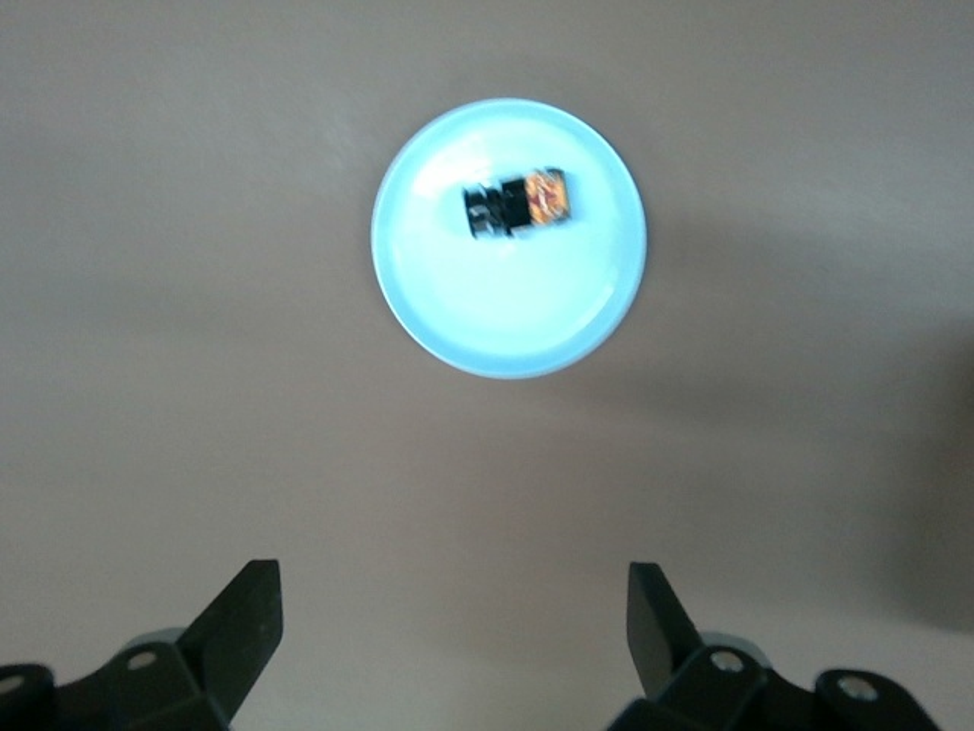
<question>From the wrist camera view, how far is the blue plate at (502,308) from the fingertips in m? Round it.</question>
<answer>around 0.29 metres</answer>
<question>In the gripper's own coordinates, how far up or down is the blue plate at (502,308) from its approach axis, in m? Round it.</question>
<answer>up by 0.08 metres</answer>
